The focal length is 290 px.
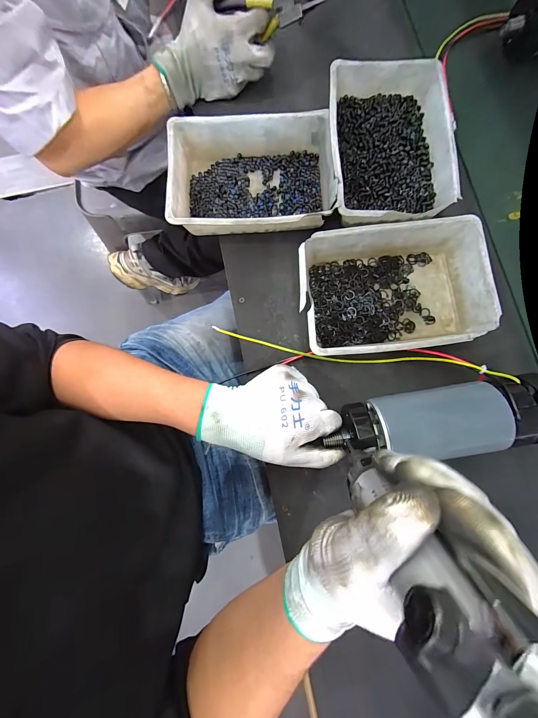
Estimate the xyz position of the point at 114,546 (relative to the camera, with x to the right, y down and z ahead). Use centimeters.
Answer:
(-13.9, 16.9, 26.1)

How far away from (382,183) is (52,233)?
1477mm

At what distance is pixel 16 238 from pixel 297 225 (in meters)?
1.566

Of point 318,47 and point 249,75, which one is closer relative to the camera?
point 249,75

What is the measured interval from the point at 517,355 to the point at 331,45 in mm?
529

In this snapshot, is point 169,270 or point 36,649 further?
point 169,270

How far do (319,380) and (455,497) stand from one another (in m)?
0.235

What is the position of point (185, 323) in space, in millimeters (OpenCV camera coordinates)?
(-166, -71, 578)

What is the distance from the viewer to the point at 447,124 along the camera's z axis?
35.3 cm

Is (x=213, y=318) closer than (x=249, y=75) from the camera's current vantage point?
No

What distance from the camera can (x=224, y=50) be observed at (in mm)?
372

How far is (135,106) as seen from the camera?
403 mm

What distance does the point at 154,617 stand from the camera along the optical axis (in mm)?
261

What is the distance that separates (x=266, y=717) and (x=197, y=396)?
26.2cm

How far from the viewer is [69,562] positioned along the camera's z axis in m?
0.224

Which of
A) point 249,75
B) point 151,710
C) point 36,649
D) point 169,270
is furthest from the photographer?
point 169,270

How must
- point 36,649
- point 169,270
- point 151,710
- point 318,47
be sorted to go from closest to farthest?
point 36,649
point 151,710
point 318,47
point 169,270

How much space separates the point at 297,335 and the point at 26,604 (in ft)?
1.057

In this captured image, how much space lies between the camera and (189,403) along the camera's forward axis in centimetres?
30.8

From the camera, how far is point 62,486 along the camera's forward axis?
9.65 inches

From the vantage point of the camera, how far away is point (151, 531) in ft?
0.973

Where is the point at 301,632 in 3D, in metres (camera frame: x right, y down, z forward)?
(0.022, 0.180, 0.190)

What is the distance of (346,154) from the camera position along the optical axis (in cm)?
38.6
